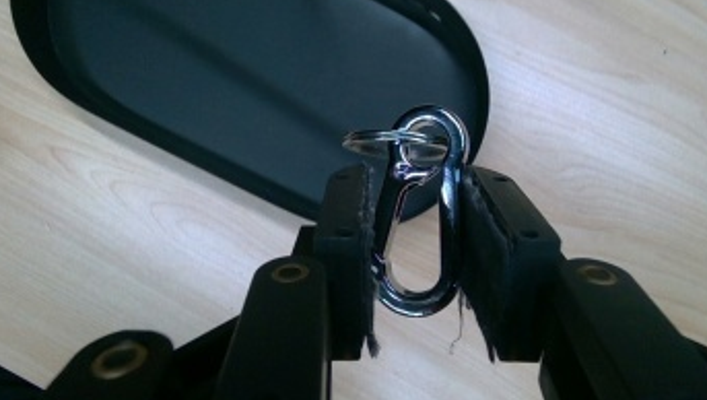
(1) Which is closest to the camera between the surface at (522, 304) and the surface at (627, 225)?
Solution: surface at (522, 304)
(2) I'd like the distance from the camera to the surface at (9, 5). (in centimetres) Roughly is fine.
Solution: 30
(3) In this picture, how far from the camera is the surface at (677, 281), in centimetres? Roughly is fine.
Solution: 28
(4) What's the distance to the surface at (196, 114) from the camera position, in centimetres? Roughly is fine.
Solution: 29
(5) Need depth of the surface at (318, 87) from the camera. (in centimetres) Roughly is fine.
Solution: 29
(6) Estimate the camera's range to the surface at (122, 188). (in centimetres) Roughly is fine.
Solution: 30
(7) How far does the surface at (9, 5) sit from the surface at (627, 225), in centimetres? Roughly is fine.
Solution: 43
